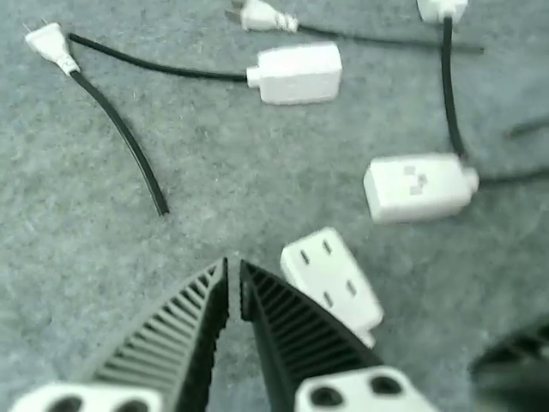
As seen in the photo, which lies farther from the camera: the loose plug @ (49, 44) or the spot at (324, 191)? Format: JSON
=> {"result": "loose plug @ (49, 44)"}
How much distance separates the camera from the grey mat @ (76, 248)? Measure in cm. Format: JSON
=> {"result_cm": 20.7}
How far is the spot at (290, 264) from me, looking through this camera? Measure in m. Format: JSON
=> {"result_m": 0.183}
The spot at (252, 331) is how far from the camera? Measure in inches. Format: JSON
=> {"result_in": 7.4}
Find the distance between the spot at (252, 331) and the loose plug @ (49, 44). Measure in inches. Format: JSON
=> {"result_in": 9.3}
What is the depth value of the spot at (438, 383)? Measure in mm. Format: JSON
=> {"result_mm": 177}
